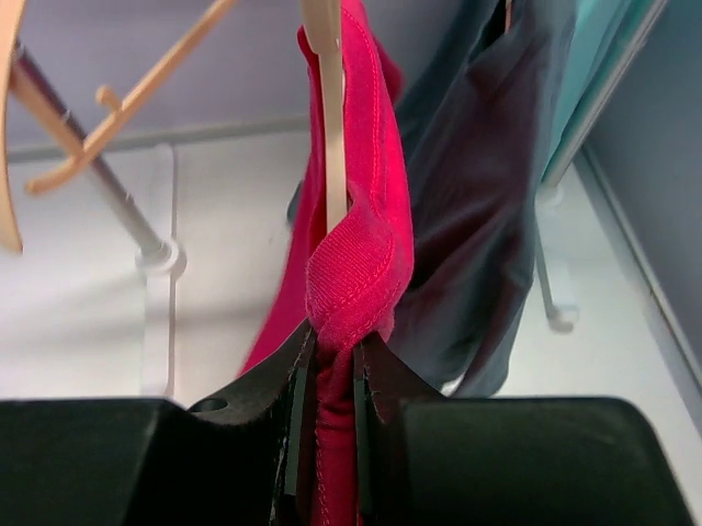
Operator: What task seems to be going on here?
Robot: Handling clothes on a rack
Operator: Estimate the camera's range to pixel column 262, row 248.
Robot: 58.1 centimeters
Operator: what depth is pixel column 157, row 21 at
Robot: 54.0 centimeters
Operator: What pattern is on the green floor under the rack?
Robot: The floor is white, not green
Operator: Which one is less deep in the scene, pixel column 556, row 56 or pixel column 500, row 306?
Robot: pixel column 556, row 56
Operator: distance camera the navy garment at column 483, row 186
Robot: 26.0 centimeters
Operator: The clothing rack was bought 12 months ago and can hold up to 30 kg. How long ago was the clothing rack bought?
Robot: The clothing rack was bought 12 months ago.
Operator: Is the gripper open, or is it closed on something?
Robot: Closed on fabric
